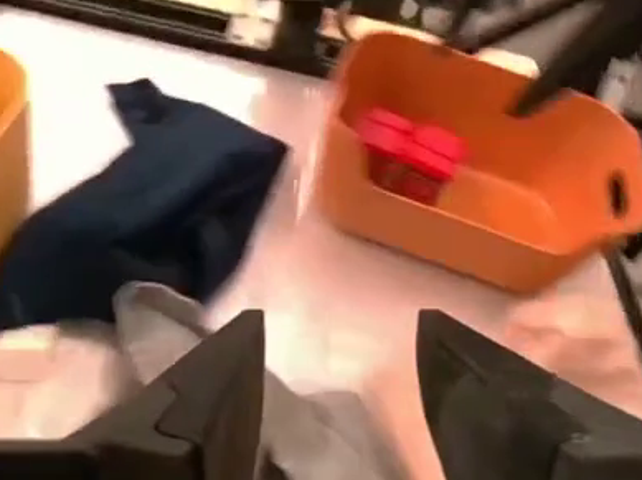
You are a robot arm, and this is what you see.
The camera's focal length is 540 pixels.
**Question:** Give the straight-line distance between the navy cloth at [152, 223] and the tool tip. I need it in mm.
**Answer:** 341 millimeters

